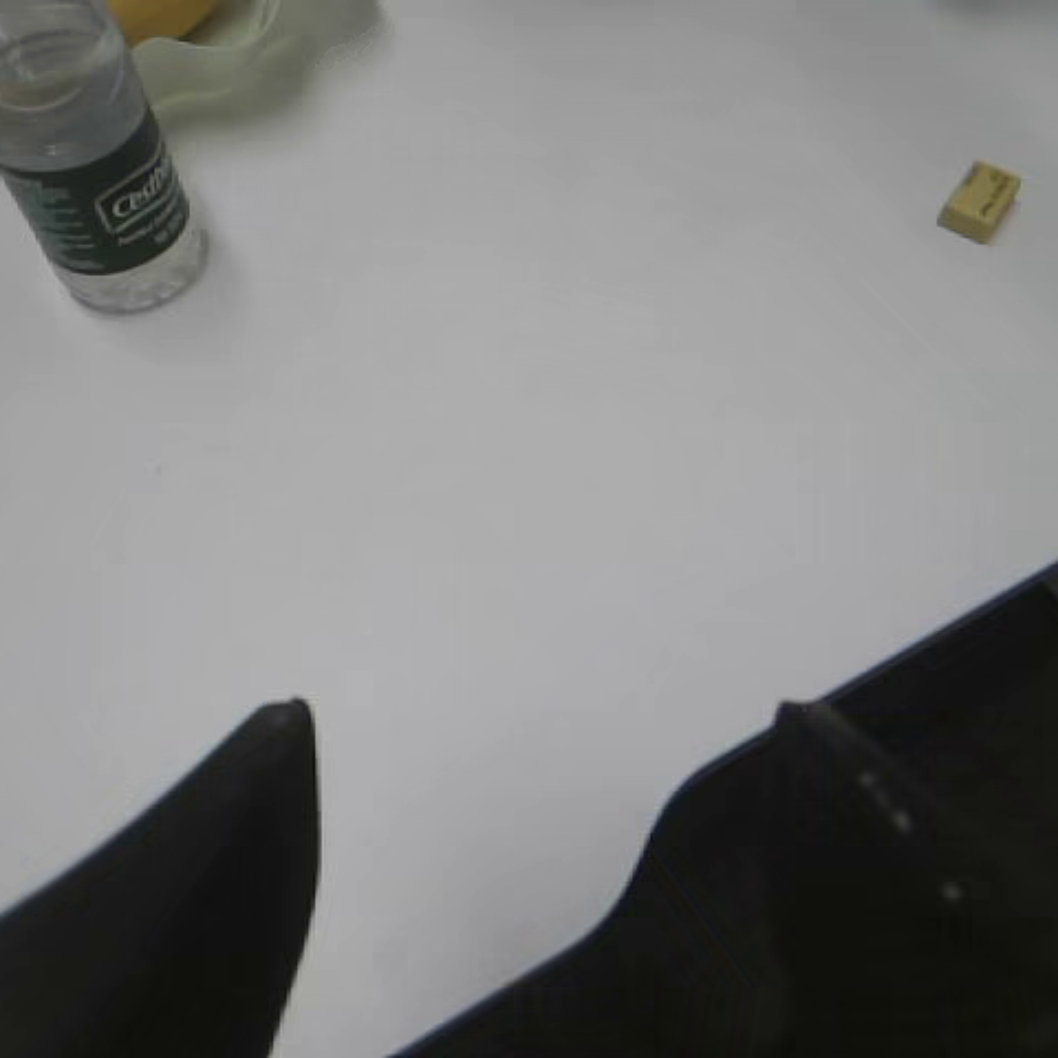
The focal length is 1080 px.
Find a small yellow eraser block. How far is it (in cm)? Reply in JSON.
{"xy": [981, 199], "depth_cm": 43.9}
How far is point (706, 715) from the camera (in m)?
0.341
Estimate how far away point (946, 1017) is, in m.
0.073
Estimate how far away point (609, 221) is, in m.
0.453
